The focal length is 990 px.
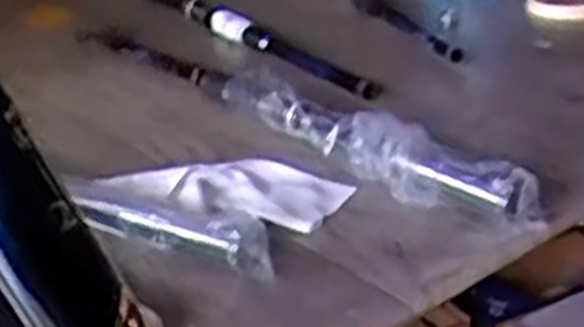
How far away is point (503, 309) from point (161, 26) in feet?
2.260

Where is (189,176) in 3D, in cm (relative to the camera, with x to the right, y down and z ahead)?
(-7.3, 0.9, 71.2)

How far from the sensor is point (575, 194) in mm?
672

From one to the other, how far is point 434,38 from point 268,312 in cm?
40.9

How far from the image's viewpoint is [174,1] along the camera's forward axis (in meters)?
1.127

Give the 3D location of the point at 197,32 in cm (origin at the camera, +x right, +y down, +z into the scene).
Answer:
(-9.9, -13.8, 103.9)

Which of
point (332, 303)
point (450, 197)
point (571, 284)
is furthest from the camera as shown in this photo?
point (571, 284)

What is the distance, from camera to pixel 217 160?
0.741 meters

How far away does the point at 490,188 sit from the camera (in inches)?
23.80

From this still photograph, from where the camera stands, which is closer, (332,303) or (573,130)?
(332,303)

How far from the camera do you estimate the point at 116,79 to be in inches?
36.53

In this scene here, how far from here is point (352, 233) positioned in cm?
64.5

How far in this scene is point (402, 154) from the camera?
2.208 feet

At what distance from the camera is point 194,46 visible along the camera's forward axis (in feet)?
3.406

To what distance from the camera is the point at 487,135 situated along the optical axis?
2.676 ft

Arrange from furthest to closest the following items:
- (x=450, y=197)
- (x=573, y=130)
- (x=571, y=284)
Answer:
(x=571, y=284) > (x=573, y=130) > (x=450, y=197)

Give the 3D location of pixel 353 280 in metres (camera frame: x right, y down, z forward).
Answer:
(0.037, 0.070, 0.593)

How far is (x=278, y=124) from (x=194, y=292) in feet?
0.713

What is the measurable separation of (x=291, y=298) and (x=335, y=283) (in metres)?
0.028

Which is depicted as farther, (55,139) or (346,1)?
(346,1)

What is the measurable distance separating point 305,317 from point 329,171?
0.162 m

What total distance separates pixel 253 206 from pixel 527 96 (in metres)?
0.260
